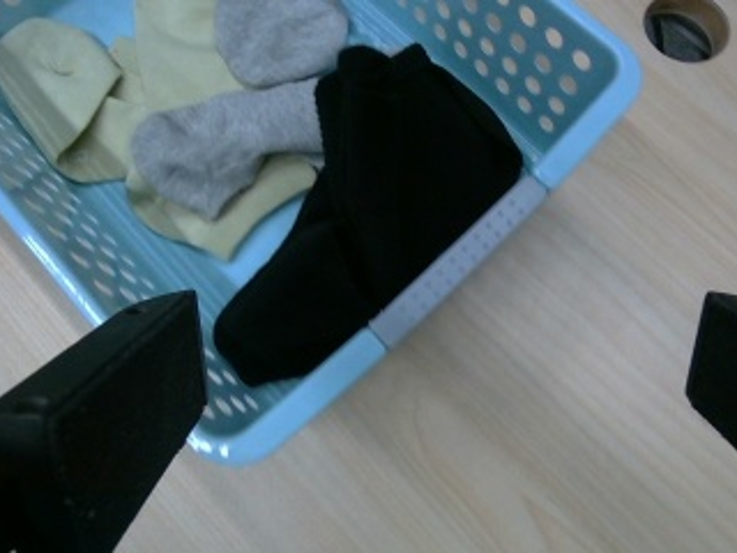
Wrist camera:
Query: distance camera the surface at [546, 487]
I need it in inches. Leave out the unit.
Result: 8.9
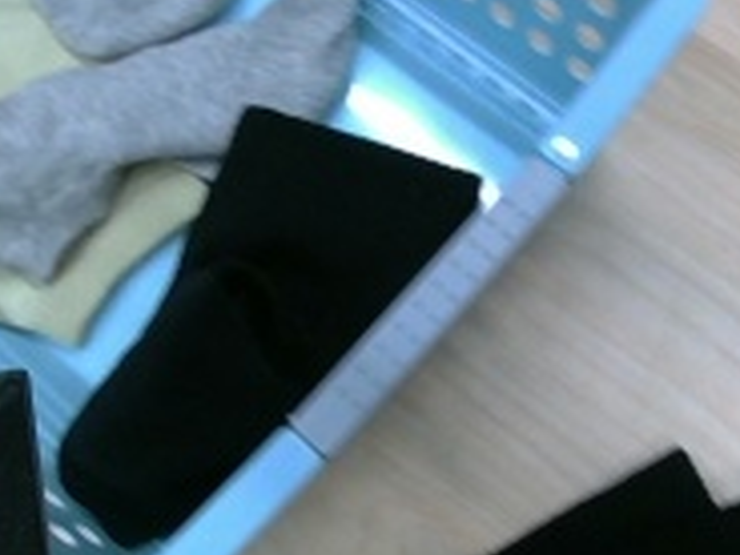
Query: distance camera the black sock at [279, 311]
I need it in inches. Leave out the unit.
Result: 8.0
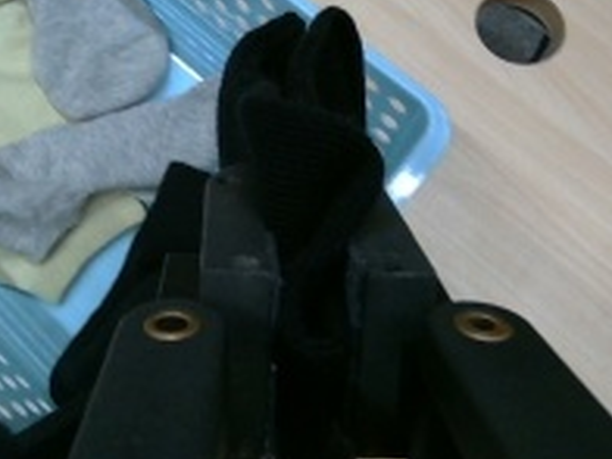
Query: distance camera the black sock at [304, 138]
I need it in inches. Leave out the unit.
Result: 3.7
